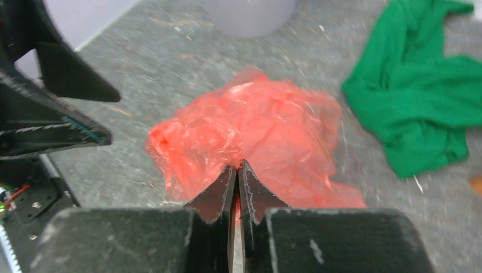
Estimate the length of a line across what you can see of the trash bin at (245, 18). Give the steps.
True size ≈ 16.0 cm
Edge pixels: (211, 19), (289, 19)
Size in pixels = 289 - 211 = 78 px
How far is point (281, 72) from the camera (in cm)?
45.8
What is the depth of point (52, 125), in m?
0.196
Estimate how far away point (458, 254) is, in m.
0.291
